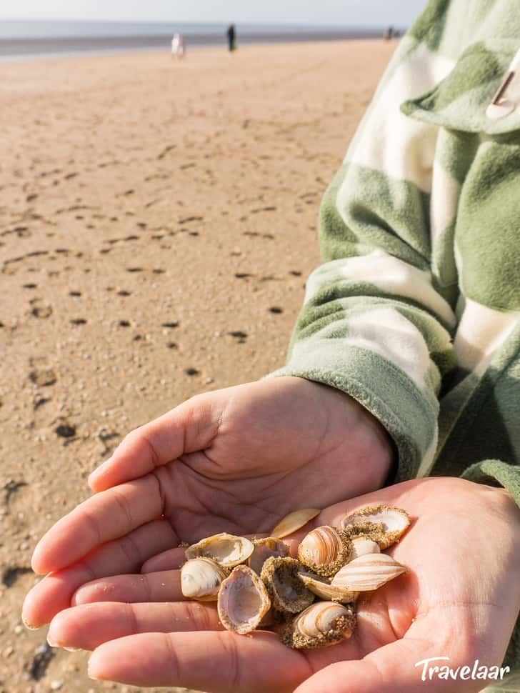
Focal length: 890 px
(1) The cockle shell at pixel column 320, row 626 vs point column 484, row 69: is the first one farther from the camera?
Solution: nope
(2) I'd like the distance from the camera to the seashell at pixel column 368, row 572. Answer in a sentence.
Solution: The camera is 0.440 metres from the seashell at pixel column 368, row 572.
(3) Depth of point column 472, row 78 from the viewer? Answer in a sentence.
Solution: It's about 0.511 metres away.
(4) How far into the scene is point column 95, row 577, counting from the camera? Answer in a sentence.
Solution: The depth is 0.446 metres.
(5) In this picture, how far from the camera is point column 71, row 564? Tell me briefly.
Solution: Roughly 0.442 metres from the viewpoint.
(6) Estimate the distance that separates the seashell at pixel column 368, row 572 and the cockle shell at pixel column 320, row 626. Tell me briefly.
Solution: Somewhere around 0.040 metres.
